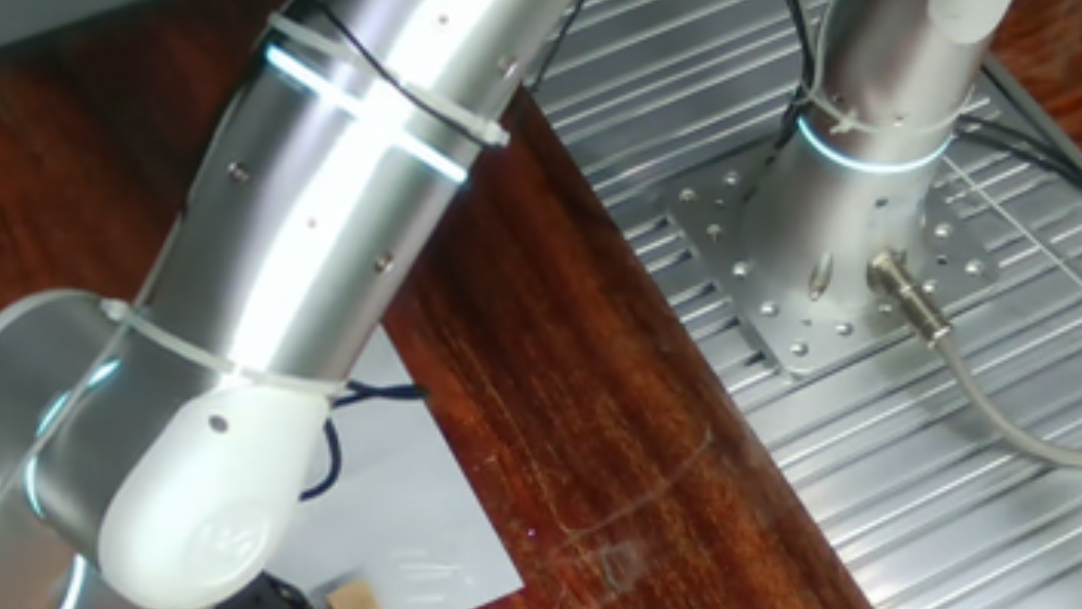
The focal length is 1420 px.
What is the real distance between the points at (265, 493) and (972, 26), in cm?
62.1
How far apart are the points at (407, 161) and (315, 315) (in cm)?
7.6
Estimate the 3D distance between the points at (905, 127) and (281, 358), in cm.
61.7
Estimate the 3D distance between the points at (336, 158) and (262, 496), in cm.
15.3
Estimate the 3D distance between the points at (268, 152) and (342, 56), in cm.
5.0
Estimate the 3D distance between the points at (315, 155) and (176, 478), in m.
0.148
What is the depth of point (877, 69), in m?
1.000
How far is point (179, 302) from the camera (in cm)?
61.5
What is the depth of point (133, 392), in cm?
62.1
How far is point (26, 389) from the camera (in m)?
0.649
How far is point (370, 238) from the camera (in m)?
0.605
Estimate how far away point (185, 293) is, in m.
0.613
